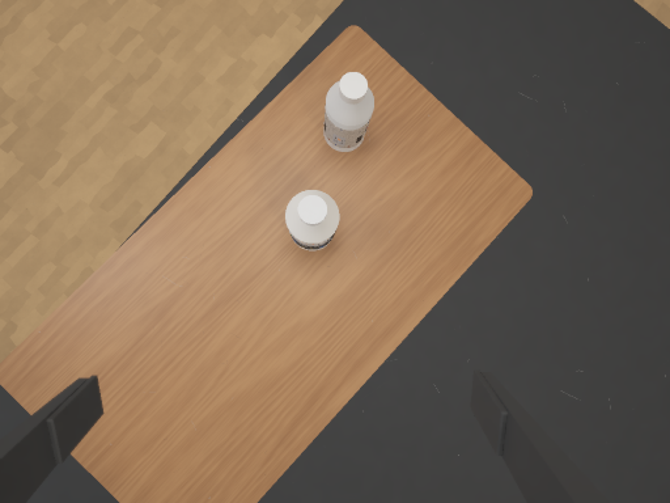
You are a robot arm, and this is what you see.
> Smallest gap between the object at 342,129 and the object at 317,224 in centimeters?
8.2 cm
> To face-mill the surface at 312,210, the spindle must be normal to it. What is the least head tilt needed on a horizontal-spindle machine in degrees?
90 deg
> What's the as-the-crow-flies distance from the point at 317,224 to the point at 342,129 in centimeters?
13.2 cm
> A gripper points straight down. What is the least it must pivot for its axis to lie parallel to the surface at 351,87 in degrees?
90 deg
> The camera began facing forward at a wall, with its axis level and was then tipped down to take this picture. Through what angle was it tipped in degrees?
84 deg
